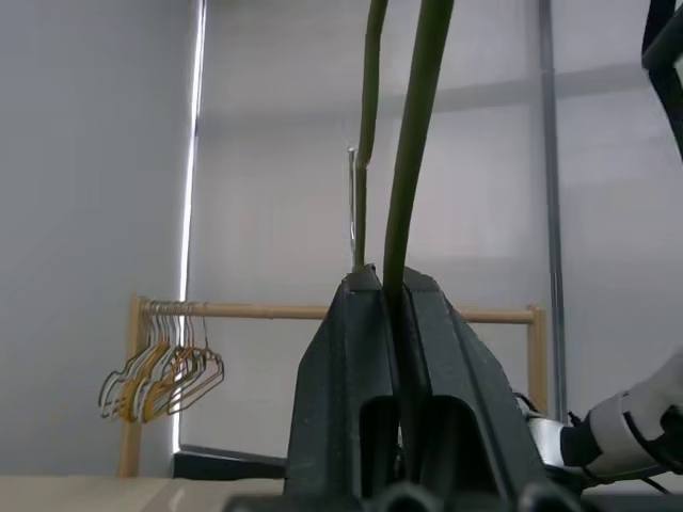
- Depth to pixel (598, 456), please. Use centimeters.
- 35.1 centimeters
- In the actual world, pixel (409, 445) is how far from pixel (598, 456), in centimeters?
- 37.8 centimeters
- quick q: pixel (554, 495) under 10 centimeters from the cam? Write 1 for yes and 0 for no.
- 1
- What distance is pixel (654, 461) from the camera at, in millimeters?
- 316 millimeters
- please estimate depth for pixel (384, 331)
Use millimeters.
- 69 millimeters
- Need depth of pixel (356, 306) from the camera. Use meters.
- 0.073 meters
